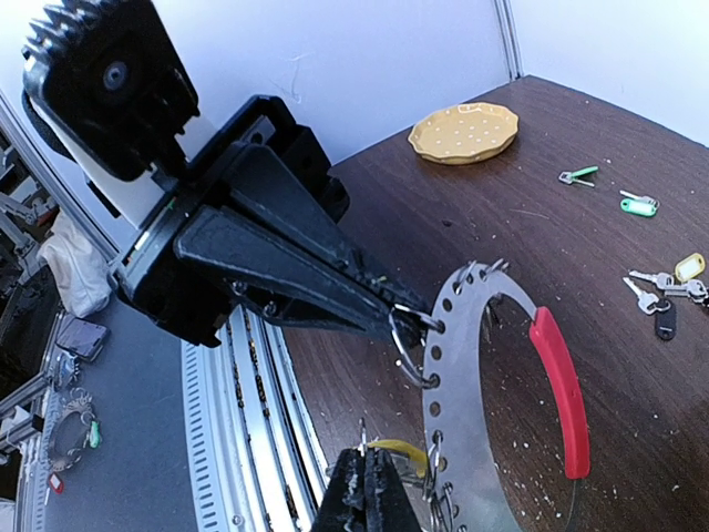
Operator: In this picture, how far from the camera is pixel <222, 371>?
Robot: 44.0 centimetres
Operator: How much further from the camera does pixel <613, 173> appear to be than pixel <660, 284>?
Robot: 13.5 centimetres
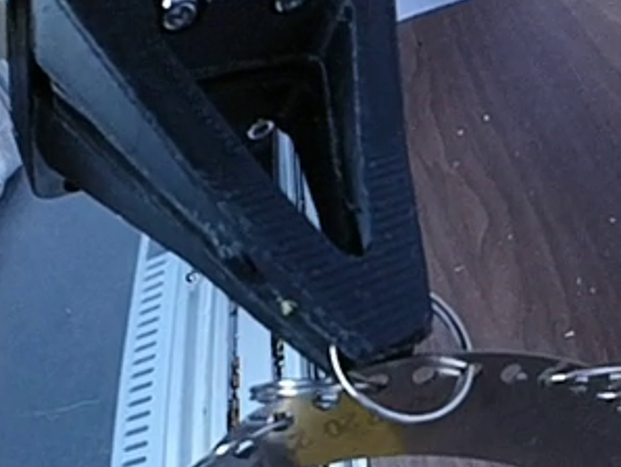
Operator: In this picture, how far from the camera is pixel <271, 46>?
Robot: 12.4 centimetres
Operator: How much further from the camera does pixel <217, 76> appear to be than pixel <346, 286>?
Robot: 2.0 centimetres
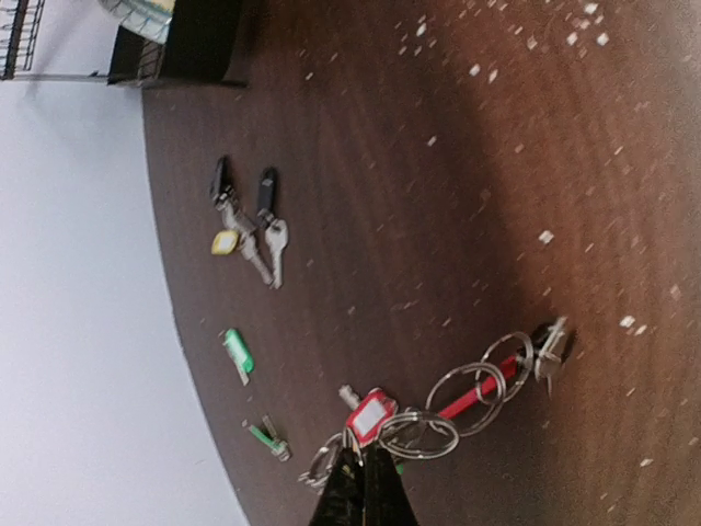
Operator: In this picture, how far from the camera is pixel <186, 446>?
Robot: 51.2 centimetres
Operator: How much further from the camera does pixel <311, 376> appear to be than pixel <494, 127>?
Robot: 13.4 centimetres
